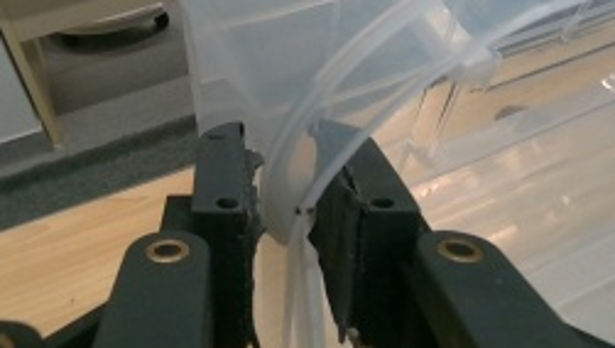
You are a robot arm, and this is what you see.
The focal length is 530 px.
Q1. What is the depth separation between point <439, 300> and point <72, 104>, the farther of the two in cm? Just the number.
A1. 149.1

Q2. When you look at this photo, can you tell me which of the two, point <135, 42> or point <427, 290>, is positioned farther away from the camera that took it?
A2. point <135, 42>

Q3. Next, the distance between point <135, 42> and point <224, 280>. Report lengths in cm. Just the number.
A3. 189.7

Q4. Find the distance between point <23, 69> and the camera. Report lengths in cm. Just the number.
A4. 124.5

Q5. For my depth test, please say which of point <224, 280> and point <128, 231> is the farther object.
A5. point <128, 231>

